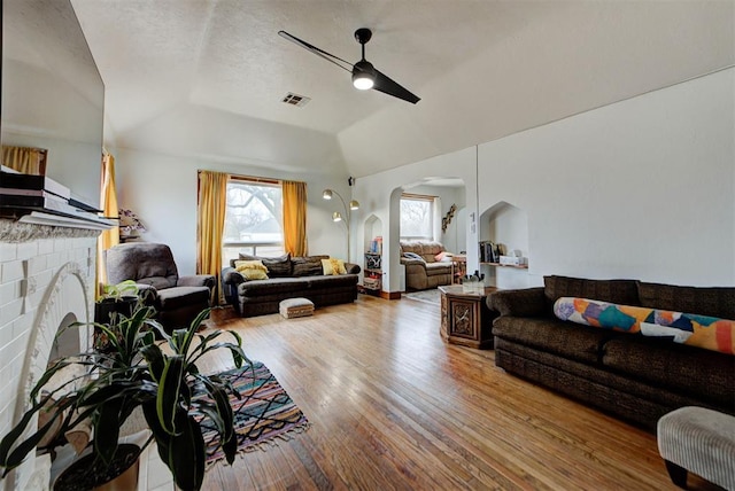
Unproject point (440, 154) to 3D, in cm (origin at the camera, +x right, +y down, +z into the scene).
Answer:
(123, -154, 501)

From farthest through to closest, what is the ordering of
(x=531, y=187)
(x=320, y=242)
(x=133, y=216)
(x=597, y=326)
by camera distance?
(x=320, y=242), (x=133, y=216), (x=531, y=187), (x=597, y=326)

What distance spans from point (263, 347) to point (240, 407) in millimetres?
1244

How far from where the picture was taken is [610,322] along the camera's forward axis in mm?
2371

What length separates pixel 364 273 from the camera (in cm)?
676

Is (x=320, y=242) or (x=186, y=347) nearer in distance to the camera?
(x=186, y=347)

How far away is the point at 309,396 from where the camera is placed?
237 centimetres

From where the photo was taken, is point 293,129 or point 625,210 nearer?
point 625,210

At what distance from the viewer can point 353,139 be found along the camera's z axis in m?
5.64

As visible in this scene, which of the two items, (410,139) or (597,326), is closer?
(597,326)

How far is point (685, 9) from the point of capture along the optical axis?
2254 millimetres

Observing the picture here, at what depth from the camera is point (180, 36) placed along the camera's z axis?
8.58 ft

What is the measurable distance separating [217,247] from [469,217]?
441cm

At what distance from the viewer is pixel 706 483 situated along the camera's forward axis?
59.7 inches

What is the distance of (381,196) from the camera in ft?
20.8

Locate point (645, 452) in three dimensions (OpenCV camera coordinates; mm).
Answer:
(1633, 1216, 1740)

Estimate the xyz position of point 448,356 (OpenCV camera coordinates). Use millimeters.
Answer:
(862, 1180, 3160)

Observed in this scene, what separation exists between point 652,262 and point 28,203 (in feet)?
14.2

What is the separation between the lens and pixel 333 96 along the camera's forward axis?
4074 mm

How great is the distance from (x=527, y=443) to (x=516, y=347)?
3.20ft

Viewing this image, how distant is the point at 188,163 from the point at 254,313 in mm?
2950

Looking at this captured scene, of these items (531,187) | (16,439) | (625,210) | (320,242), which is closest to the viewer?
(16,439)

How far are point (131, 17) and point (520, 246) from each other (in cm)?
470
